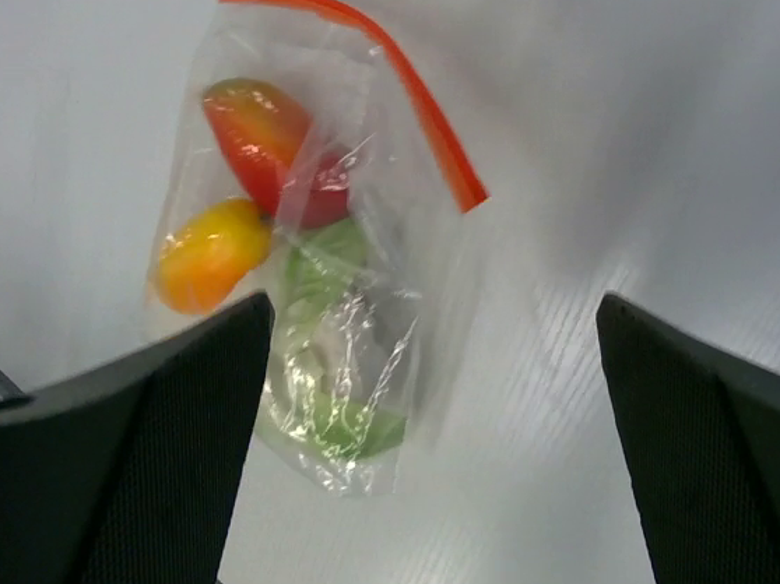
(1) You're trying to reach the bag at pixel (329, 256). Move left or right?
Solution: For the bag at pixel (329, 256), it's left.
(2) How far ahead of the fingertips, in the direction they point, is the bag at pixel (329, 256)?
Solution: About 116 millimeters along the axis.
